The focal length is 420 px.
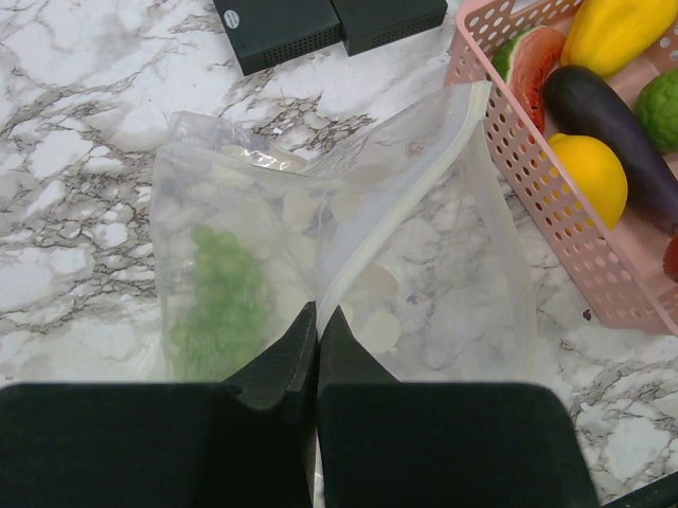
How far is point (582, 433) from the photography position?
0.339 meters

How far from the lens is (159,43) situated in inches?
15.77

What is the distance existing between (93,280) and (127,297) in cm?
3.4

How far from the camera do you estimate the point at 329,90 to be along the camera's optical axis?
0.393 metres

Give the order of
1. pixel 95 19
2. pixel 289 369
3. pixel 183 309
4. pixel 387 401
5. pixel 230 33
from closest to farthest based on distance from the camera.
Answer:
1. pixel 387 401
2. pixel 289 369
3. pixel 183 309
4. pixel 230 33
5. pixel 95 19

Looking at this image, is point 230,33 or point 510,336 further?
point 230,33

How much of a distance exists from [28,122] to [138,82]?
0.353 feet

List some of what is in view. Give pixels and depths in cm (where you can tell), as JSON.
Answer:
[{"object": "yellow lemon", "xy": [583, 175], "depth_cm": 31.4}, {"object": "clear zip-top bag", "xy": [318, 243]}]

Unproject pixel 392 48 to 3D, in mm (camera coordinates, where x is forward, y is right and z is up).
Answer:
(402, 49, 206)

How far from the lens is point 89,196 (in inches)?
14.59

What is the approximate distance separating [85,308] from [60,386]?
0.376 metres

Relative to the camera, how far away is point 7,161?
0.376 meters

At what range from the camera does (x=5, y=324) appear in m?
0.349

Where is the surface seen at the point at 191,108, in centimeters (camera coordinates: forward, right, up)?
(38.8, -14.2, 14.2)

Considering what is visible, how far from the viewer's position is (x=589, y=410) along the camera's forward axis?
1.122 ft

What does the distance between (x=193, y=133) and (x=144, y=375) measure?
21.6cm

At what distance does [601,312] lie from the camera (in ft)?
1.129

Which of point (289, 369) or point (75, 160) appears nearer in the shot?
point (289, 369)
